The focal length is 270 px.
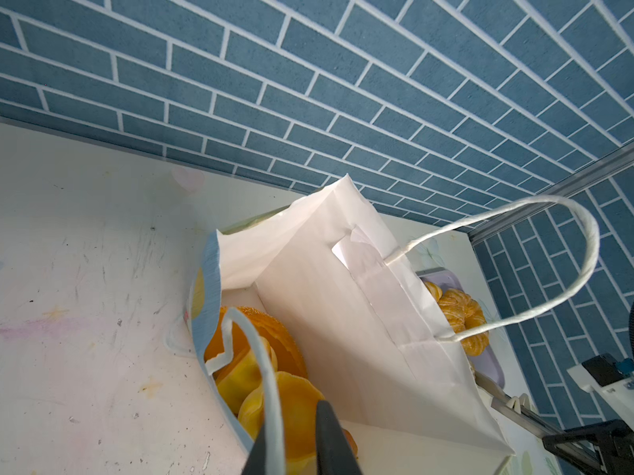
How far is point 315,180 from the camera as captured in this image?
57.5 centimetres

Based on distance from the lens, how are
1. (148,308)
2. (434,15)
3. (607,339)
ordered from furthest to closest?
(607,339), (434,15), (148,308)

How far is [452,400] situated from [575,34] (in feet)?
1.65

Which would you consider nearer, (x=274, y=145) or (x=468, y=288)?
(x=274, y=145)

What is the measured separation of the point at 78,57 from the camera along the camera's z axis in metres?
0.33

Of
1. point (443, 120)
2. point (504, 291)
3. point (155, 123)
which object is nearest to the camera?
point (155, 123)

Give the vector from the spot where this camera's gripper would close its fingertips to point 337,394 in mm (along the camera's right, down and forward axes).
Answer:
(29, 104, 194)

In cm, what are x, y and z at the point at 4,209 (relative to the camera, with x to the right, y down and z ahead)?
(-39.0, -3.4, 30.8)

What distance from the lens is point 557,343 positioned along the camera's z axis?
69.5 cm

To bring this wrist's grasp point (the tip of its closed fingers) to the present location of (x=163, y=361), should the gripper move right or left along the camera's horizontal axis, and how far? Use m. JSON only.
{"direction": "left", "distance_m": 0.188}

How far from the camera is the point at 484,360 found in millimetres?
633

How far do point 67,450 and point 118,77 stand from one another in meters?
0.42

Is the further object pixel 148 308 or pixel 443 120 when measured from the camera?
pixel 443 120

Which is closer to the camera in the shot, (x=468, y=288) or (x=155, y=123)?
(x=155, y=123)

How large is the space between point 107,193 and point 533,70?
0.66 m

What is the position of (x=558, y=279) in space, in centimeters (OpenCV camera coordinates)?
(61.0, 10.4, 72.0)

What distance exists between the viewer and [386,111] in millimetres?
465

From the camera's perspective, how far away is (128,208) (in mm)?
383

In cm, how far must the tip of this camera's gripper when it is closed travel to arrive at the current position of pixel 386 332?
13.7

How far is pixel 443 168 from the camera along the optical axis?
61.4 centimetres

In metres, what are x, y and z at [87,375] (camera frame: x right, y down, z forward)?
(-0.261, 0.145, 0.273)

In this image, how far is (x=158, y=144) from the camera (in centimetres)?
44.3

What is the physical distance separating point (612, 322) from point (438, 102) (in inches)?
24.22

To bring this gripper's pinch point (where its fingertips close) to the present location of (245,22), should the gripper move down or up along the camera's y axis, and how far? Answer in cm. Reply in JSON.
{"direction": "up", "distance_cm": 29.7}

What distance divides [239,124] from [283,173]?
129 millimetres

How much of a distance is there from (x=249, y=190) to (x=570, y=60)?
1.759ft

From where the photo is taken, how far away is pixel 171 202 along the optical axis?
0.42 m
